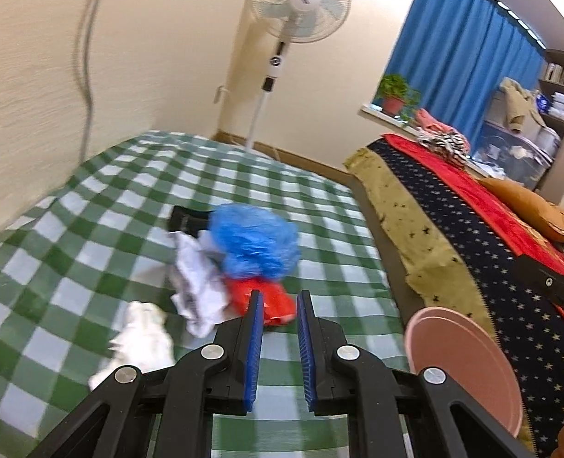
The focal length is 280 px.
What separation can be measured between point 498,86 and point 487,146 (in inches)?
23.24

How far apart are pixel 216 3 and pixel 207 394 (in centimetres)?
90.7

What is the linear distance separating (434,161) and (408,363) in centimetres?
74.6

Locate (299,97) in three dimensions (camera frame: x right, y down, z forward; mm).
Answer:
(98, -721, 1443)

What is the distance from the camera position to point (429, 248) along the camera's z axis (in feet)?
1.993

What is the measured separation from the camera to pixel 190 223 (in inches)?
12.32

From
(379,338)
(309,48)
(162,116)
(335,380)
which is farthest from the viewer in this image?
(309,48)

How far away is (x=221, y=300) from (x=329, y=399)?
180 millimetres

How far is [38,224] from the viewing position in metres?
0.202

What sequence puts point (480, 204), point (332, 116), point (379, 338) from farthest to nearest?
point (332, 116) > point (480, 204) > point (379, 338)

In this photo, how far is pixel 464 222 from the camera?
525mm

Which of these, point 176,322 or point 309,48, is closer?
point 176,322

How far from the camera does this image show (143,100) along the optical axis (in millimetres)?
484

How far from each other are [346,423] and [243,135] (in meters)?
1.561

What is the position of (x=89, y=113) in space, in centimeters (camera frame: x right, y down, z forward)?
(-27.6, -16.6, 31.5)

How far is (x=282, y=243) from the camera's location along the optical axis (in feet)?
0.857

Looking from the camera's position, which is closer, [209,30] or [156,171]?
[156,171]

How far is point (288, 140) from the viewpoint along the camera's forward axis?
1.581m

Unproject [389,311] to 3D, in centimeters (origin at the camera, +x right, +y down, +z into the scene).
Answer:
(12.8, 9.8, 31.1)

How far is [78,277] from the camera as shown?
0.208 metres

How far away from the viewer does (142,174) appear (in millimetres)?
384

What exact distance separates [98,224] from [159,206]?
9.3 cm
